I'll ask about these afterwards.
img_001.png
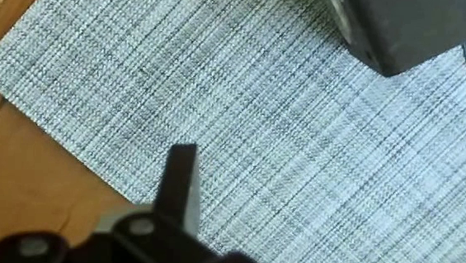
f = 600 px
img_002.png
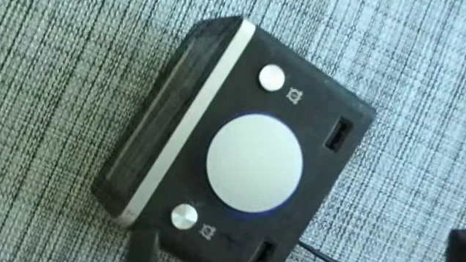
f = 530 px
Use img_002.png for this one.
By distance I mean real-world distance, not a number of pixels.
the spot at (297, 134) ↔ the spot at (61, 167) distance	13cm
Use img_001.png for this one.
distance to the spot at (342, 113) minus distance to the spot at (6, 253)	27cm
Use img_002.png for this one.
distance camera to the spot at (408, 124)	29cm
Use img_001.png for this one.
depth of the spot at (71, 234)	41cm
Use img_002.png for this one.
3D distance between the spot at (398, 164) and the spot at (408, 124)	2cm
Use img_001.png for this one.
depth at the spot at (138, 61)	37cm
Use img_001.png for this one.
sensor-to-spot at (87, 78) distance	37cm
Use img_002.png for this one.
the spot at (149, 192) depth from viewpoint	18cm
